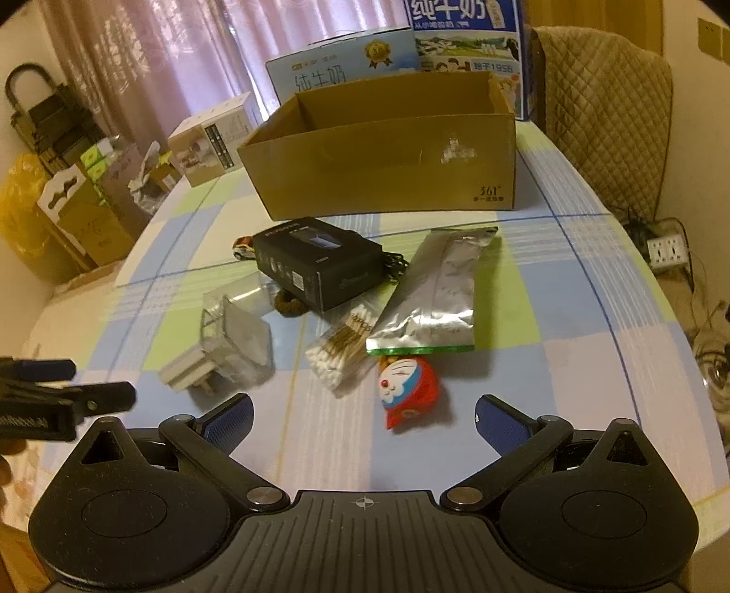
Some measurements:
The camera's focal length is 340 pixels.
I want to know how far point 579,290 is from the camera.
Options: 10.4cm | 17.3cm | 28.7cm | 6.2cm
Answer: 28.7cm
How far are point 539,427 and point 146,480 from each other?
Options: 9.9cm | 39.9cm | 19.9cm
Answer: 9.9cm
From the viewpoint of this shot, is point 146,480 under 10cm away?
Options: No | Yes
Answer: Yes
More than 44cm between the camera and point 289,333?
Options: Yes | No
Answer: No
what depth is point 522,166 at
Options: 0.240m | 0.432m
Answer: 0.432m
